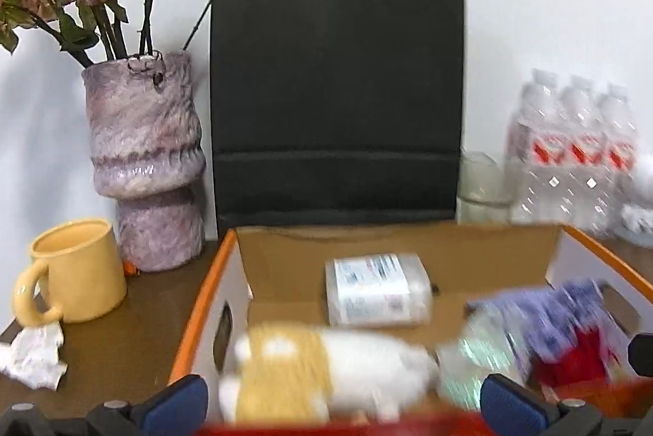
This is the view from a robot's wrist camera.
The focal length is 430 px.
Question: The black paper bag seen at (336, 100) stays where it is. Does the vase need to be moved left or right to reach it?
Answer: right

Question: In the image, should the white bottle move up or down to reach the crumpled tissue?
Answer: down

Question: one word, left or right: which side of the yellow mug is the black paper bag seen at (336, 100) on in the picture?
Answer: right

Question: Which way across the photo must the crumpled tissue be dragged so that it reaches the white bottle? Answer right or left.
Answer: right

Question: left or right: which way does the purple pouch go to reach the white bottle?
Answer: left

Question: In the image, to move the vase to the purple pouch, is the direction down or up?
Answer: down

